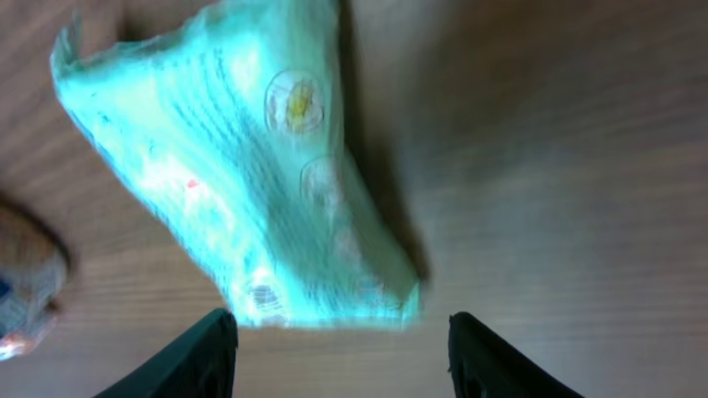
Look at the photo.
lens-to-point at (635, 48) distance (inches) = 3.1
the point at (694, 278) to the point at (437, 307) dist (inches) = 3.2
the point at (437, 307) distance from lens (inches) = 5.7
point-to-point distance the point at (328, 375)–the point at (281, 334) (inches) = 1.6
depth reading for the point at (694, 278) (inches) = 4.3
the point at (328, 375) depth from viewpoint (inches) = 7.8
